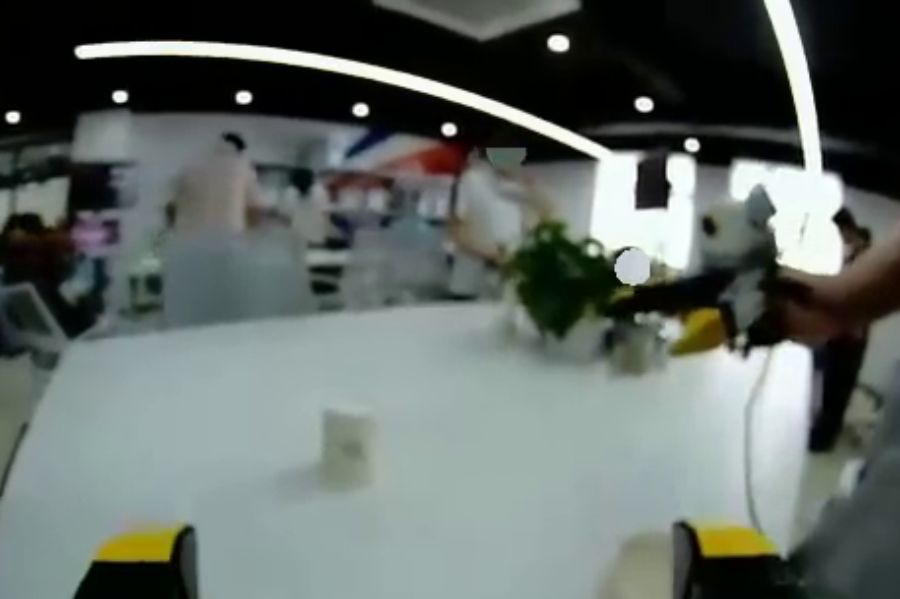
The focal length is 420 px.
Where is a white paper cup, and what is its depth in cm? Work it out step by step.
Position in the image: (349, 428)
Edge pixels: (321, 448), (375, 448)
Size in pixels = 375 - 321 = 54 px
Physical size ≈ 5.5 cm
Depth = focal length · physical size / size in pixels = 420 · 5.5 / 54 = 42.8 cm
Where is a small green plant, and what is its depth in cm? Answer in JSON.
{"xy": [564, 278], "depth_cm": 82.1}
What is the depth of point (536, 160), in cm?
586.1
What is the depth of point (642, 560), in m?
0.187
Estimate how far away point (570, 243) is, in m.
0.876
